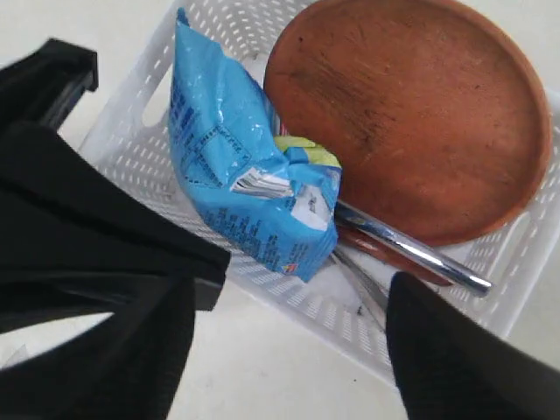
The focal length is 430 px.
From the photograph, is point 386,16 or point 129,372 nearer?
point 129,372

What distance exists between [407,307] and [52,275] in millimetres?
88

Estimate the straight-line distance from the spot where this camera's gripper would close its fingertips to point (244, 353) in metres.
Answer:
0.18

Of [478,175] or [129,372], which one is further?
[478,175]

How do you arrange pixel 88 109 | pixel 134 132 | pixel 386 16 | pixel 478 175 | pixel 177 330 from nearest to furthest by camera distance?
pixel 177 330, pixel 386 16, pixel 478 175, pixel 134 132, pixel 88 109

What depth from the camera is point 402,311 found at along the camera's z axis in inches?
4.19

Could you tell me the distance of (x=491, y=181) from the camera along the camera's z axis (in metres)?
0.21

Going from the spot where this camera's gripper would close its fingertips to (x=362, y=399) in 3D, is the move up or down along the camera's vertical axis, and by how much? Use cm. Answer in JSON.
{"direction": "down", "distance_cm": 9.5}

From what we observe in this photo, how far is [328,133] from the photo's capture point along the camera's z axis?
0.807ft

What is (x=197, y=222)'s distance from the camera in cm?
29.8

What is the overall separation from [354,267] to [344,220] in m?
0.04

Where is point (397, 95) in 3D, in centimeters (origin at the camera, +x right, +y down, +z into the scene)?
(5.8, -4.7, 21.2)

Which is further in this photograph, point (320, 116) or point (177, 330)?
point (320, 116)

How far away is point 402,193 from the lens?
24.5cm

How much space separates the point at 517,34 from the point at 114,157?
0.27 m

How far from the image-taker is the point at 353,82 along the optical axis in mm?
217

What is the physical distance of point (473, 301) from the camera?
267 millimetres

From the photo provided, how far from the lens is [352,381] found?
0.894 ft

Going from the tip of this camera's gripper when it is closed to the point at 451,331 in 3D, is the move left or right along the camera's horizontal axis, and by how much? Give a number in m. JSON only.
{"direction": "right", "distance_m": 0.032}

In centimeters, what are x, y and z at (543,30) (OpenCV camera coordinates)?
(17.9, -10.9, 29.3)

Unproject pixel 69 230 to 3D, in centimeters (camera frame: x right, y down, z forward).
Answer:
(-5.5, 1.0, 11.5)

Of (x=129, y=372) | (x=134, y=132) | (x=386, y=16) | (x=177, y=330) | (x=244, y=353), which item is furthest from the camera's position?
(x=244, y=353)

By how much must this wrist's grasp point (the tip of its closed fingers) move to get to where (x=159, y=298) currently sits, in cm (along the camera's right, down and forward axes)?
(-2.8, -1.0, -2.5)

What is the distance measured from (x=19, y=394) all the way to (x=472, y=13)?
0.594 feet

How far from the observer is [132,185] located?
25.9 centimetres

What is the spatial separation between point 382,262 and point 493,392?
0.22m

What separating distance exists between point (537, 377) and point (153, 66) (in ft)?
0.72
